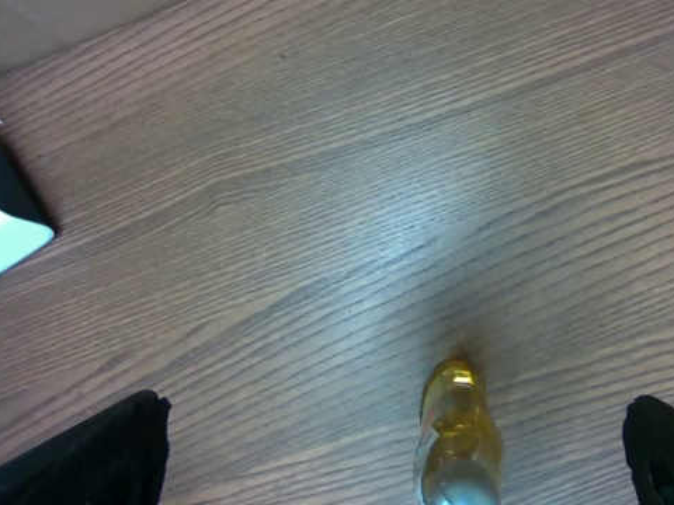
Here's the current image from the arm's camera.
Pushing the small yellow bottle near (459, 448) to the white barcode scanner near (7, 230) moves it, in depth from the camera, farther
If the robot picked up the white barcode scanner near (7, 230), it would carry it to the small yellow bottle near (459, 448) by moving it to the right in the frame.
